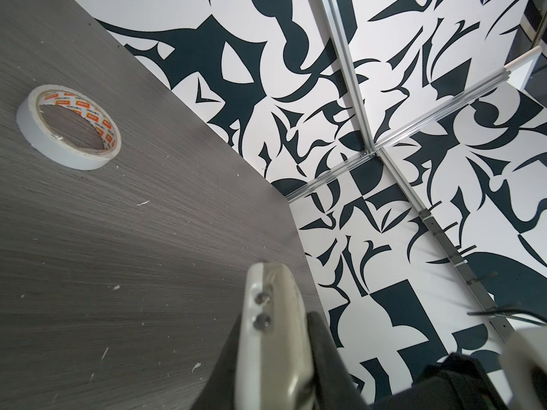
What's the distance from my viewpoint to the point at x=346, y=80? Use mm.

667 millimetres

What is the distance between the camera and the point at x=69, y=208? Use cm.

24.5 centimetres

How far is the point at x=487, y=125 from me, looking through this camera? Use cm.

80.5 centimetres

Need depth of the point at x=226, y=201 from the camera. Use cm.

54.7 centimetres

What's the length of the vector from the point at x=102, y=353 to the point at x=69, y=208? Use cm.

14.0 centimetres

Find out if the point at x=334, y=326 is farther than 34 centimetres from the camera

yes

